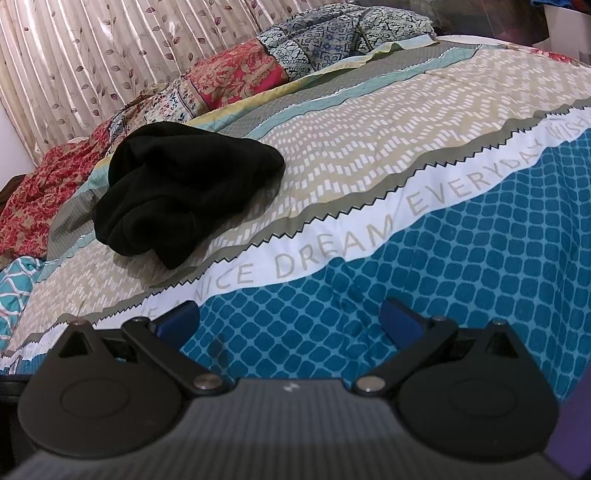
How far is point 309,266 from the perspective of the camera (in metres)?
0.175

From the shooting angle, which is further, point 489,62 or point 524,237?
point 489,62

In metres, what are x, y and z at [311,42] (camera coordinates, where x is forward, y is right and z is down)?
(0.625, 0.060, -0.541)

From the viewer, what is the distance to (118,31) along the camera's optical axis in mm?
861

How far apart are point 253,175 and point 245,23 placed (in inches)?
49.51

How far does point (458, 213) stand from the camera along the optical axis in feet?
0.476

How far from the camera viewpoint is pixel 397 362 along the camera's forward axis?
0.062 m

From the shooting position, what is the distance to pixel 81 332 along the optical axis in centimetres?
6.7

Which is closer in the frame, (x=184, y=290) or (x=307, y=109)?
(x=184, y=290)

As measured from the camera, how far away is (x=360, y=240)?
16.8cm

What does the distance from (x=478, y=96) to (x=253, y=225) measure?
294 millimetres

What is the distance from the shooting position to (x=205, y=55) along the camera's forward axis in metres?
1.089

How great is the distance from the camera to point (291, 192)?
0.810 ft

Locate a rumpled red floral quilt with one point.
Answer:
[44,185]

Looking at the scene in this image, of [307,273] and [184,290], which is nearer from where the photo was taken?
[307,273]

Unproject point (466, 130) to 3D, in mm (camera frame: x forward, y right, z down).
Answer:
(198, 160, -96)

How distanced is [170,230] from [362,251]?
6.86 inches

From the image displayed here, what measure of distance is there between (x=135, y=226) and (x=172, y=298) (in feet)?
0.237
